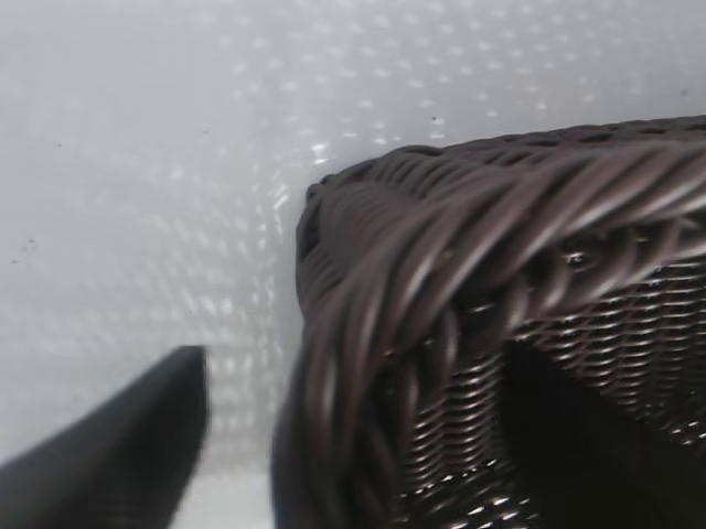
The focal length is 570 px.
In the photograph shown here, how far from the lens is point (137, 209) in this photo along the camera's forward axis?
0.497 ft

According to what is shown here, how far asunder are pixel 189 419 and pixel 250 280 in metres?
0.067

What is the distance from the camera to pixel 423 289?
2.53 inches

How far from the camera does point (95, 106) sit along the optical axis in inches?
5.45

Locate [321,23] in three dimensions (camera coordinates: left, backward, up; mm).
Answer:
(10, -147, 58)

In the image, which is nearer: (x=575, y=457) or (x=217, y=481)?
(x=575, y=457)

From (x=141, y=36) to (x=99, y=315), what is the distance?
0.075 metres

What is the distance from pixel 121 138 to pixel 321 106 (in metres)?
0.052

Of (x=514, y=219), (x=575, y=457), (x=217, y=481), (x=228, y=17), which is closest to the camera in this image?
(x=514, y=219)

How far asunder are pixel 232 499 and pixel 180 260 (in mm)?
94

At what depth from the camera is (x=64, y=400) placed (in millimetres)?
164

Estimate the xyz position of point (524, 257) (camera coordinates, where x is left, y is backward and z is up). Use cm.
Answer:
(-1.8, -6.3, -0.1)

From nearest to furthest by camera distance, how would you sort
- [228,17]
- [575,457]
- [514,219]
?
[514,219] → [575,457] → [228,17]

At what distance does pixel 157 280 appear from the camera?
0.161m

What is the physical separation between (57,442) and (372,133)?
11.2 cm

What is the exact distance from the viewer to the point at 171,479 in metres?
0.099

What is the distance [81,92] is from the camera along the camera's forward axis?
0.136 metres

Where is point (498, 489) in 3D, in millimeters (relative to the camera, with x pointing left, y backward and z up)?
(-50, -210, -88)

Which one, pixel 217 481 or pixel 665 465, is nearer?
pixel 665 465

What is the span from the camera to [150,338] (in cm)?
16.7

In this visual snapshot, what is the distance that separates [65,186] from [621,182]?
0.129 meters

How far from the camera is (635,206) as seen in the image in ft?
0.219

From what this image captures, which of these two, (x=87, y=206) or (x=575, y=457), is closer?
(x=575, y=457)
